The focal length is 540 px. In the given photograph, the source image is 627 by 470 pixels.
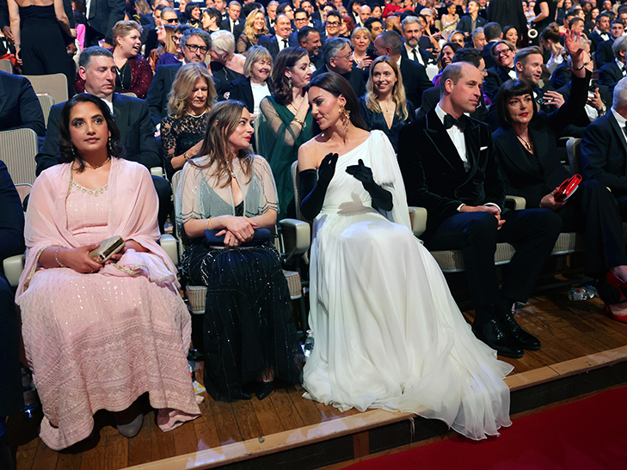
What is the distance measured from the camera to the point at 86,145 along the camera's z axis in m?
2.36

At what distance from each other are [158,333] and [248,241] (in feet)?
2.07

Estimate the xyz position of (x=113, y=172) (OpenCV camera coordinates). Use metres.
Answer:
(-0.90, -0.28, 2.42)

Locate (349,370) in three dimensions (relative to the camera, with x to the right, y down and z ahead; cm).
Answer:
(16, 60, 235)

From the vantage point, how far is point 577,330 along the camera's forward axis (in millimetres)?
2915

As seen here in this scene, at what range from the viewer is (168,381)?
2.16m

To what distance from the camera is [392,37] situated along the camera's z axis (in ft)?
16.4

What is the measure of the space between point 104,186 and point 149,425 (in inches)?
41.8

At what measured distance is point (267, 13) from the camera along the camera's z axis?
8.31m

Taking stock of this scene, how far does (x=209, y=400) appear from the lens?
7.77 ft

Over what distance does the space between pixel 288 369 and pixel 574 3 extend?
11245 millimetres

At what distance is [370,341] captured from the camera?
239 cm

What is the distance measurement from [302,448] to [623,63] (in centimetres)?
605

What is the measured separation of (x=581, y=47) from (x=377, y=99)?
1.33 metres

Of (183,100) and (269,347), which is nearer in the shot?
(269,347)

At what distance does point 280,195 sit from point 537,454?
2063 millimetres

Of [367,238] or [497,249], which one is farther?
[497,249]

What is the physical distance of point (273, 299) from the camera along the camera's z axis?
7.81ft

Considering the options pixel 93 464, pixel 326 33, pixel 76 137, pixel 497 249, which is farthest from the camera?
pixel 326 33

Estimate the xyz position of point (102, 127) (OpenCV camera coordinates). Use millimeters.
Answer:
(-943, -481, 2394)

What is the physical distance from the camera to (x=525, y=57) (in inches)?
167

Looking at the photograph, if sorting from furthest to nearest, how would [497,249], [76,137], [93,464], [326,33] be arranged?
[326,33]
[497,249]
[76,137]
[93,464]

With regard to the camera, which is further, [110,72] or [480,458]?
[110,72]
